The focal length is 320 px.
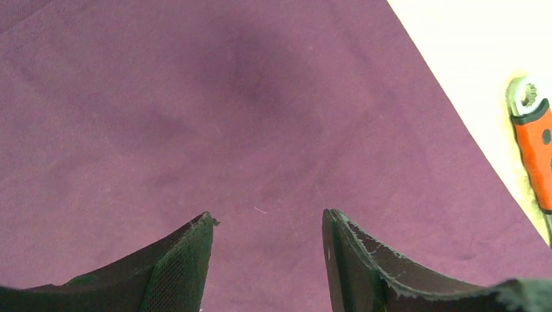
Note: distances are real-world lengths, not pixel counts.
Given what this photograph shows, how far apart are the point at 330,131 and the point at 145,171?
120mm

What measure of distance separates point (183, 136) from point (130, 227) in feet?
0.208

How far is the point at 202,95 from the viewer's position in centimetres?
19.3

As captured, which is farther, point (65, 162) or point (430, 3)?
point (430, 3)

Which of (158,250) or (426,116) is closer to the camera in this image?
(158,250)

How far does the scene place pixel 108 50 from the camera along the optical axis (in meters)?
0.176

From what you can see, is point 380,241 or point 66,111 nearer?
point 66,111

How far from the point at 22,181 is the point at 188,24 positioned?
0.124 m

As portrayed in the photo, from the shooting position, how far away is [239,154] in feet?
0.672

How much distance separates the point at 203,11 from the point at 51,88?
91mm

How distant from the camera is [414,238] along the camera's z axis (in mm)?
256

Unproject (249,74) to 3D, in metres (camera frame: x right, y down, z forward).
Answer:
(-0.016, -0.050, 0.199)

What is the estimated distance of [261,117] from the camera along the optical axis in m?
0.205

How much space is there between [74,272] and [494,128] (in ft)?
1.066

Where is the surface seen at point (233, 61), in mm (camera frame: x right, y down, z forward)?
(-25, -57, 195)

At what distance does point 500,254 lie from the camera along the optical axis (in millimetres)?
289

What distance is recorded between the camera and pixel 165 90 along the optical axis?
18.7 cm

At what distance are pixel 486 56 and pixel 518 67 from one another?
37 mm

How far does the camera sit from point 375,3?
214 millimetres

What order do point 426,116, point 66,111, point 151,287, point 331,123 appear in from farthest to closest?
point 426,116
point 331,123
point 66,111
point 151,287

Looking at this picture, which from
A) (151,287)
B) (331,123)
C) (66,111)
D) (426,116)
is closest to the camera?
(151,287)

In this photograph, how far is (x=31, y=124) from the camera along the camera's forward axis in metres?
0.172

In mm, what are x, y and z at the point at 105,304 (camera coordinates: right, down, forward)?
(-30, 26, 56)
